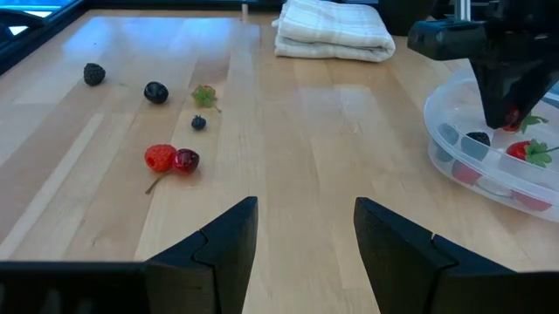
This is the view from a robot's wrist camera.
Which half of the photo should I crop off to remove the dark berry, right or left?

Left.

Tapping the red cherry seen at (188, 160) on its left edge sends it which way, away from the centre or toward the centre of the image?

Toward the centre.

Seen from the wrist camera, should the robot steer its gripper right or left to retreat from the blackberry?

Right.

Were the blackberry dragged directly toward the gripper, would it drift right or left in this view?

Right.

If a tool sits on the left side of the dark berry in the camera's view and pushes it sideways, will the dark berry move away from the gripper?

No.

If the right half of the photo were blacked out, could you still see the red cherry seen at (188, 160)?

Yes.

